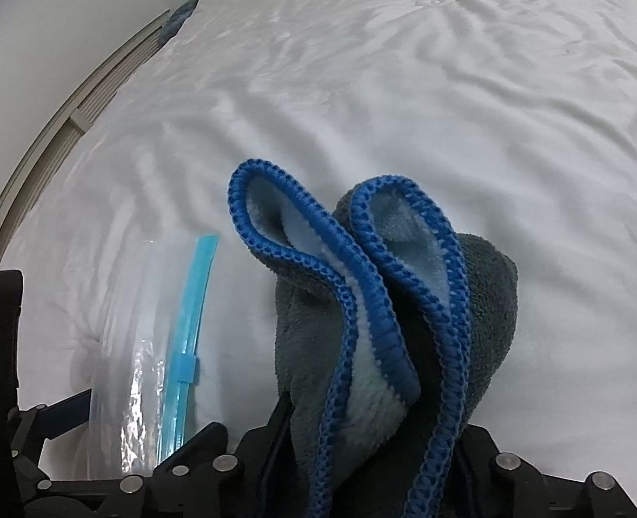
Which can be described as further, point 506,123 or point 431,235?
point 506,123

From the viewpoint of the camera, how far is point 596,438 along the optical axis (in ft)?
0.243

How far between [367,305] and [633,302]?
0.117m

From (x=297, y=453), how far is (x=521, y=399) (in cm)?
7.8

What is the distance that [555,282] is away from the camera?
4.23 inches

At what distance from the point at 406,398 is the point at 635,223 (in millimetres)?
138

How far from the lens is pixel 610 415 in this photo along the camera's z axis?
7.5 centimetres

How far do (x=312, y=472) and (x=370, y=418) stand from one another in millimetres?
20

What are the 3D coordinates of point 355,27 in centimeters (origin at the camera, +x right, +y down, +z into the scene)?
(2.4, -22.3, 26.2)

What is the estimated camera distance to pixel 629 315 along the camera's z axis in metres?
0.088

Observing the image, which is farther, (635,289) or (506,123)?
(506,123)

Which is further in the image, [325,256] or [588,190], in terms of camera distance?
[588,190]

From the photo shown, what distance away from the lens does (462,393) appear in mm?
66

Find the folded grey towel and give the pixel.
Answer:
(393, 323)

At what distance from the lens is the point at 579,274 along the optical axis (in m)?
0.105

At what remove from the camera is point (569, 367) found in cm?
9.1

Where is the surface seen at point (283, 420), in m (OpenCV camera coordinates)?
(-0.011, 0.045, 0.087)

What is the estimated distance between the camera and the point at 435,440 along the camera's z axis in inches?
2.51
